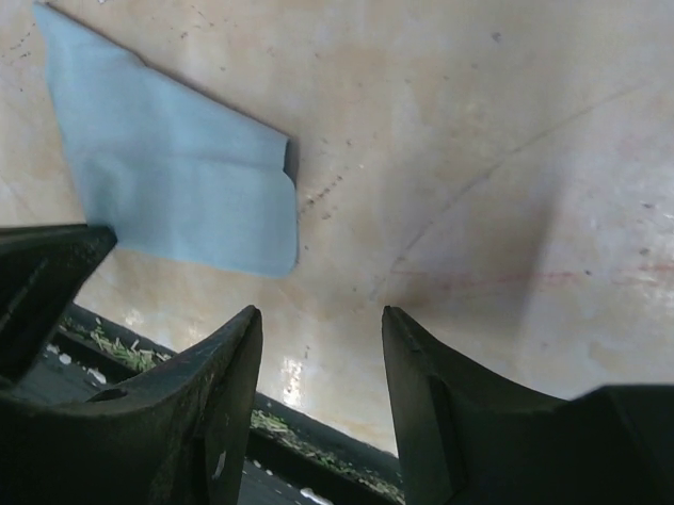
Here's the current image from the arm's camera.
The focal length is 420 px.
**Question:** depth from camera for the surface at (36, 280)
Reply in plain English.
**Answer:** Its depth is about 18.0 centimeters.

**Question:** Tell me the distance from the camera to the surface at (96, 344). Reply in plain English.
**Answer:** I'd say 27.8 centimeters.

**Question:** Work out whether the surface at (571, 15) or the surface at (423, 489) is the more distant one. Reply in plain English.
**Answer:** the surface at (571, 15)

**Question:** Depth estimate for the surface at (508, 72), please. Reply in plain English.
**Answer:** Looks like 11.8 centimeters.

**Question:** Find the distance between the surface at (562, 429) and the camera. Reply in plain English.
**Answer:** Estimated at 4.3 centimeters.

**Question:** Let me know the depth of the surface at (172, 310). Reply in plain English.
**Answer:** Somewhere near 21.0 centimeters.

